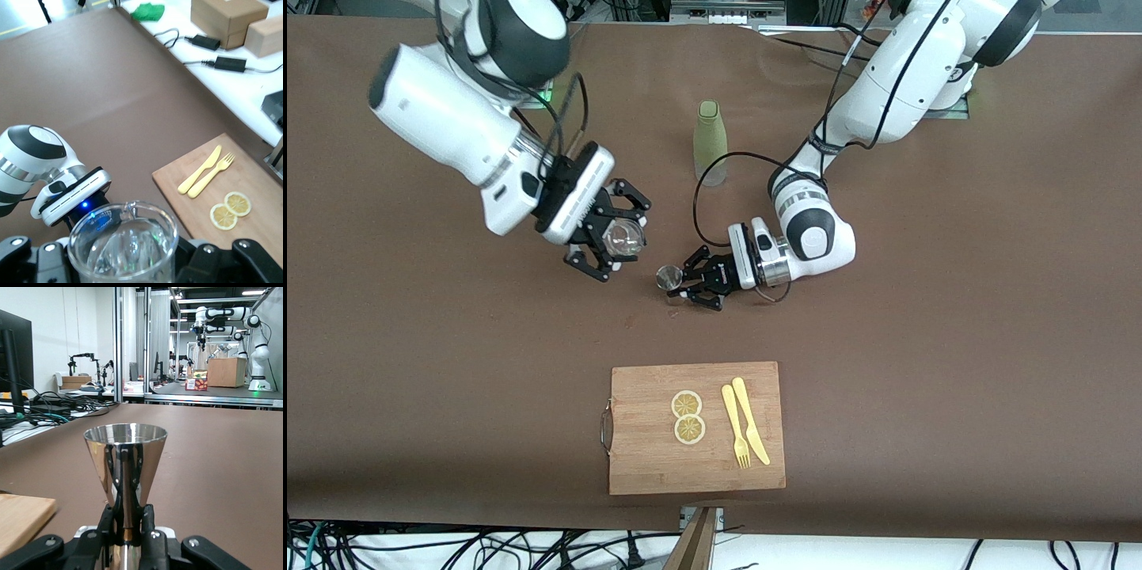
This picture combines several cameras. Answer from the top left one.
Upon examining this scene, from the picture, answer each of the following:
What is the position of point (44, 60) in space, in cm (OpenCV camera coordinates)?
(-42.2, -35.2, 100.8)

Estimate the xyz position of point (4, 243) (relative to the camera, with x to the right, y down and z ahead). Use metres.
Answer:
(-0.062, 0.046, 0.105)

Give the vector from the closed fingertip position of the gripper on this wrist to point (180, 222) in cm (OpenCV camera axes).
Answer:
(9.2, 12.5, 35.2)

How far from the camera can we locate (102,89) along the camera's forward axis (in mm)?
840

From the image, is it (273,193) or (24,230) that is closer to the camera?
(273,193)

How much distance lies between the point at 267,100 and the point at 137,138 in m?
0.401

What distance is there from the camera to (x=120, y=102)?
78.7cm

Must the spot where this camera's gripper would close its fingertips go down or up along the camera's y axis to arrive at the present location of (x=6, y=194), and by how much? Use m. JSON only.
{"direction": "down", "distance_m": 0.025}

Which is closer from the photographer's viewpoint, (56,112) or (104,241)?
(104,241)

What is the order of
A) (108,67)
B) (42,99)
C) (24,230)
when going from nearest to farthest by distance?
(24,230)
(42,99)
(108,67)

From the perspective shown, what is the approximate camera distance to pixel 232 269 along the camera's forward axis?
94mm

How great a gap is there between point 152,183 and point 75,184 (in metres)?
0.247

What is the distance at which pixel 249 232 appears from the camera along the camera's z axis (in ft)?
1.535

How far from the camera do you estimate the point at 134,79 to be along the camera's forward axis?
2.795ft

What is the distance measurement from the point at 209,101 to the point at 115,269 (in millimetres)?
689

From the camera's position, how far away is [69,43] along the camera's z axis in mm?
1068

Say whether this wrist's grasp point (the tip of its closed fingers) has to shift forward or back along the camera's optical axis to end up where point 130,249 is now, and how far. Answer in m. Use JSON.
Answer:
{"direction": "back", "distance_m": 0.040}

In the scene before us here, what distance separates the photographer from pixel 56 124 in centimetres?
76.6

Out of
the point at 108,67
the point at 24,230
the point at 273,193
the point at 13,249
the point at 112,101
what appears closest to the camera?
the point at 13,249

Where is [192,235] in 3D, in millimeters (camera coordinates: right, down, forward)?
(111, 201, 482)

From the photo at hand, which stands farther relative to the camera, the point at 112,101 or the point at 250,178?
the point at 112,101

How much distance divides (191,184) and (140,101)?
14.15 inches

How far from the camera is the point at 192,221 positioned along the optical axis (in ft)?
1.635

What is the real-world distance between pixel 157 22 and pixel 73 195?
992 mm

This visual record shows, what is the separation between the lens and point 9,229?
22.41 inches

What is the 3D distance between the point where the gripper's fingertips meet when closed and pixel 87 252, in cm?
5.8
